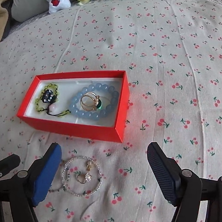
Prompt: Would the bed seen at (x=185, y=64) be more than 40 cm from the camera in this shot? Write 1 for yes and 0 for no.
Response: 0

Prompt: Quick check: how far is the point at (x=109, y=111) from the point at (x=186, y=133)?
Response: 11.8 cm

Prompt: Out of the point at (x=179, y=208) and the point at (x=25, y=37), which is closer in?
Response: The point at (x=179, y=208)

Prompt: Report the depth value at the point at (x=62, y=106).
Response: 22.4 cm

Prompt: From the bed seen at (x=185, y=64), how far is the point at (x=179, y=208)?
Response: 26.3 cm

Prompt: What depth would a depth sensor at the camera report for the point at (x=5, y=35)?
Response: 61.3 cm

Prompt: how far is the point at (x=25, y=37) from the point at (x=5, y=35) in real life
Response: 42.4 cm

